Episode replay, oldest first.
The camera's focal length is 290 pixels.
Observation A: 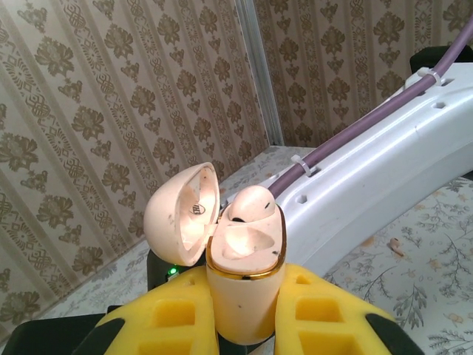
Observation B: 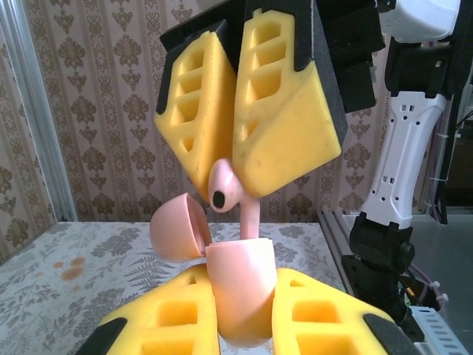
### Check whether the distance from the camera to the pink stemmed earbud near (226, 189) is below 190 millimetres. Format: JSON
{"value": true}

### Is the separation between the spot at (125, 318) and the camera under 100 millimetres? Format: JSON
{"value": true}

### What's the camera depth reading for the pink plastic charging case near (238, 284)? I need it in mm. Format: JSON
{"value_mm": 74}

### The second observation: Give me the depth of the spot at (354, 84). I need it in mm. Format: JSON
{"value_mm": 133}

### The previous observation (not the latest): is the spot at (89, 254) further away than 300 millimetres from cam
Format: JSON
{"value": true}

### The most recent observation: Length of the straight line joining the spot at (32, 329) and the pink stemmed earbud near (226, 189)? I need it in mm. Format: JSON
{"value_mm": 546}

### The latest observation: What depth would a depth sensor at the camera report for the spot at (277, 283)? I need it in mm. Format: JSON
{"value_mm": 78}

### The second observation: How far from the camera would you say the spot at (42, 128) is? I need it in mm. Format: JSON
{"value_mm": 743}

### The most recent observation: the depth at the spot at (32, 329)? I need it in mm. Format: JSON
{"value_mm": 451}

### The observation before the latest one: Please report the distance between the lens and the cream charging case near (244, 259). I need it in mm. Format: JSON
{"value_mm": 74}

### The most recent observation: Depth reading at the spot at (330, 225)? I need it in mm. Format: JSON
{"value_mm": 723}

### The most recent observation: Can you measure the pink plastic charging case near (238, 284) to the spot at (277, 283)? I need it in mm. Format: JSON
{"value_mm": 12}

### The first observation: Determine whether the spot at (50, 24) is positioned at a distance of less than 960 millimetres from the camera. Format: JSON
{"value": true}

